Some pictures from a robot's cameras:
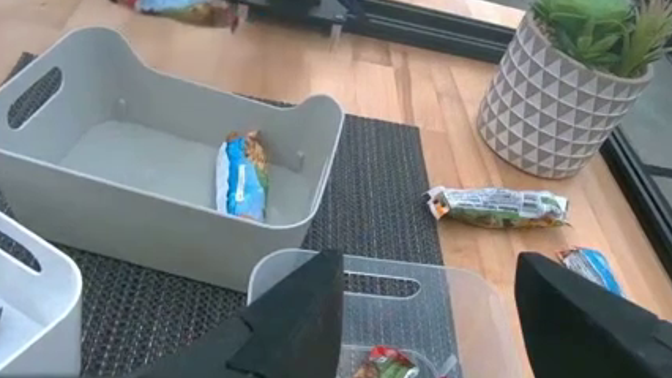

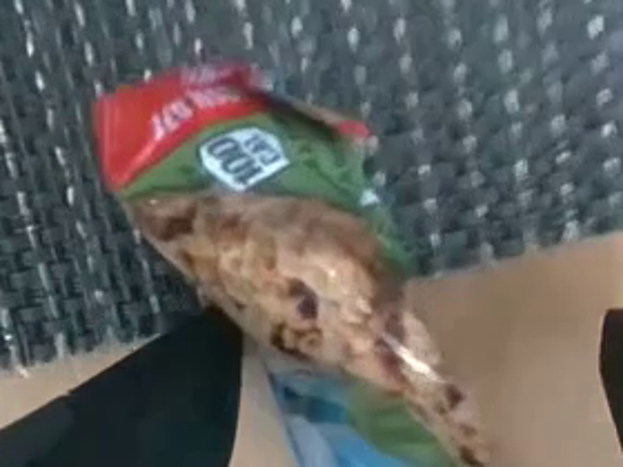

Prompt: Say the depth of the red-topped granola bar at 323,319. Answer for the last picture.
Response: 83 mm

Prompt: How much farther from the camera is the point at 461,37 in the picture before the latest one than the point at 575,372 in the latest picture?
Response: 530 mm

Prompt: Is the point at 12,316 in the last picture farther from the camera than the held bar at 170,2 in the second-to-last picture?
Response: Nope

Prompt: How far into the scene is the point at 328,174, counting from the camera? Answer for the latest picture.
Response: 91 mm

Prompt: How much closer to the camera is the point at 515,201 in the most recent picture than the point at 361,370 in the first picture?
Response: 191 mm

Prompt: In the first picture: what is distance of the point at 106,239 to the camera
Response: 327 mm

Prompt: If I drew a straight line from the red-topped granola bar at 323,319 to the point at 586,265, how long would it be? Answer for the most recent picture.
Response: 53 mm

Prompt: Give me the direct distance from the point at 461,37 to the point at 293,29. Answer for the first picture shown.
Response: 216 mm

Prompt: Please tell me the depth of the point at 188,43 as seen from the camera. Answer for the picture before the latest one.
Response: 536 mm

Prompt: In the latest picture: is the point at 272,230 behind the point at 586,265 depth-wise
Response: Nope

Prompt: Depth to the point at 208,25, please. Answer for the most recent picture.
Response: 104 mm

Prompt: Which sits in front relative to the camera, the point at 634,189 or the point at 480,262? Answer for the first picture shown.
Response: The point at 480,262

